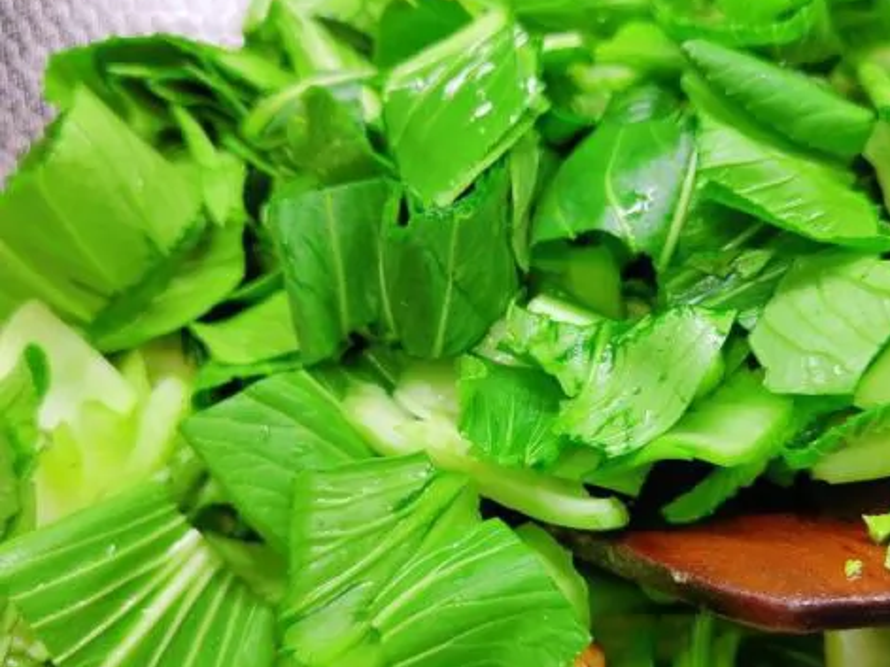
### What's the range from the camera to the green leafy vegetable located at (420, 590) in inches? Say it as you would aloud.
Fifteen inches.

